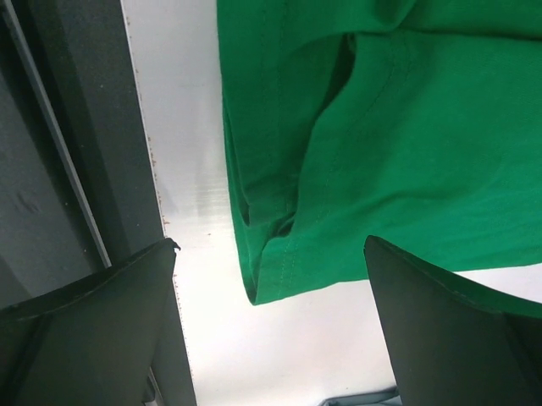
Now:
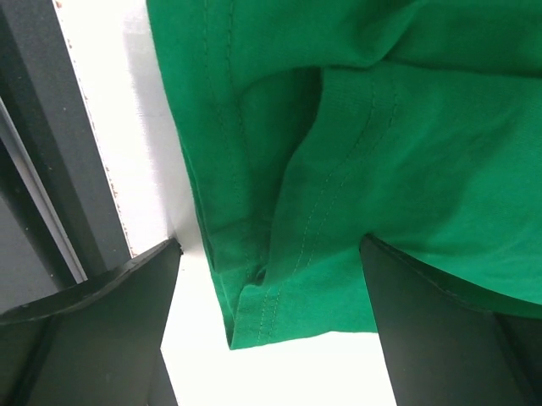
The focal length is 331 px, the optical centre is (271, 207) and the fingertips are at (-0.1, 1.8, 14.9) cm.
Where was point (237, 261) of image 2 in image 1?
[268, 214]
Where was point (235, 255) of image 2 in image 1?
[267, 208]
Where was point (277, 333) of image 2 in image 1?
[295, 286]
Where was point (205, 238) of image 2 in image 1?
[238, 198]
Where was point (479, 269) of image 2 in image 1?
[464, 210]
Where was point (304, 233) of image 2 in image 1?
[326, 185]
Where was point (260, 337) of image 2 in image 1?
[280, 290]
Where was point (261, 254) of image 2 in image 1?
[288, 207]
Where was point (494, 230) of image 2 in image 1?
[477, 171]
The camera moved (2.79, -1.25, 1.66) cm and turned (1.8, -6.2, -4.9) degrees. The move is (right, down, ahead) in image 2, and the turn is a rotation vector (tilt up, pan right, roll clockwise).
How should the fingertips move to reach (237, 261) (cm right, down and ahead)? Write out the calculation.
Match in image 1: (268, 214)
Lens distortion: small
With the camera's turn undone = (268, 214) rotated by (-1.8, 6.2, 4.9) degrees = (303, 226)
Parallax in x = 303 - 237 = 66 px
Pixels from centre = 303 - 271 = 32 px
Depth = (focal length * move right - pixels from centre * move ahead) / parallax = (331 * 2.79 - 32 * 1.66) / 66 = (923.49 - 53.12) / 66 = 870.37 / 66 = 13.2 cm
Right of the camera = (x - centre x) * depth / focal length = (237 - 271) * 13.2 / 331 = -1.4 cm
Down from the camera = (y - centre y) * depth / focal length = (261 - 207) * 13.2 / 331 = 2.2 cm
Offset = (right, down, depth) - fingertips = (-1.4, 2.2, 13.2) - (-0.1, 1.8, 14.9) = (-1.3, 0.4, -1.7) cm
Is that point where the fingertips would close? maybe
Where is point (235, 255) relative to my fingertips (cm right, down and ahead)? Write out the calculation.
Match in image 1: (267, 208)
Lens distortion: small
With the camera's turn undone = (267, 208) rotated by (-1.8, 6.2, 4.9) degrees = (302, 220)
Parallax in x = 302 - 235 = 67 px
Pixels from centre = 302 - 271 = 31 px
Depth = (focal length * move right - pixels from centre * move ahead) / parallax = (331 * 2.79 - 31 * 1.66) / 67 = (923.49 - 51.46) / 67 = 872.03 / 67 = 13.0 cm
Right of the camera = (x - centre x) * depth / focal length = (235 - 271) * 13.0 / 331 = -1.4 cm
Down from the camera = (y - centre y) * depth / focal length = (255 - 207) * 13.0 / 331 = 1.9 cm
Offset = (right, down, depth) - fingertips = (-1.4, 1.9, 13.0) - (-0.1, 1.8, 14.9) = (-1.3, 0.1, -1.9) cm
Is that point where the fingertips would close? maybe
